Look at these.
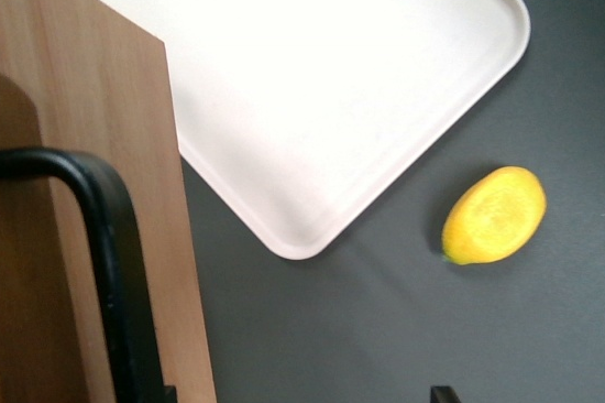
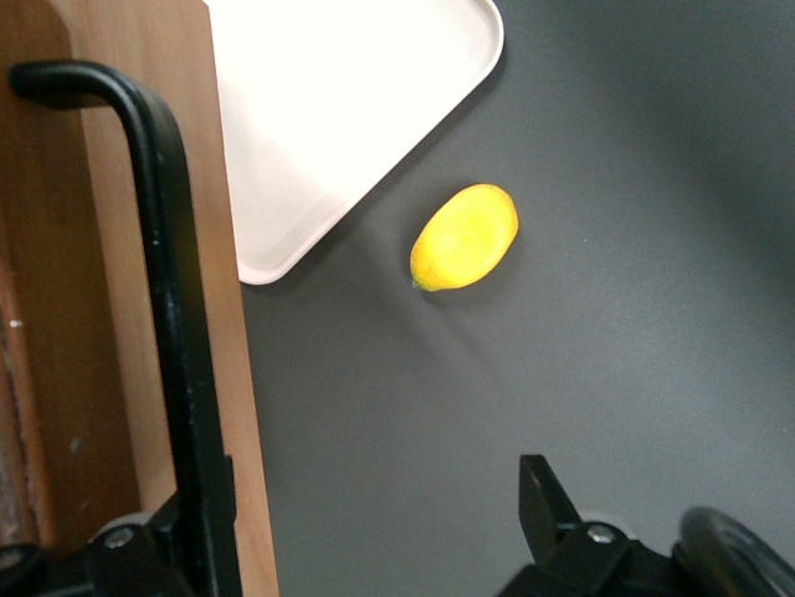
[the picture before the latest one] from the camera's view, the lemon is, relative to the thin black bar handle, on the right.
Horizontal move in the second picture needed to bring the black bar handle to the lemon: right.
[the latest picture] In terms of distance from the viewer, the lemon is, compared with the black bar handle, farther.
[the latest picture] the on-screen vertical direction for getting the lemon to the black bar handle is down
